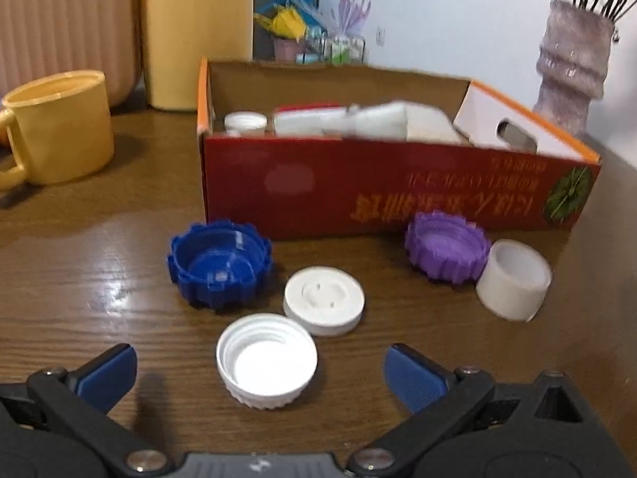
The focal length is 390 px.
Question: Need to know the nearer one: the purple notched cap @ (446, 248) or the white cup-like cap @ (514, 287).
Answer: the white cup-like cap

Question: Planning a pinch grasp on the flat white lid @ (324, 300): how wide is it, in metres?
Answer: 0.042 metres

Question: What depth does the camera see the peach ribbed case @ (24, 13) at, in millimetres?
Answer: 323 millimetres

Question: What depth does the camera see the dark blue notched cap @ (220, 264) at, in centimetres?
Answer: 21.1 centimetres

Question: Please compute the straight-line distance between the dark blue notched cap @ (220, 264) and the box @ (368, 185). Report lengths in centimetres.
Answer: 9.7 centimetres

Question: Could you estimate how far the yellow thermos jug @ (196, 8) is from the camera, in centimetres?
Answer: 37.0 centimetres

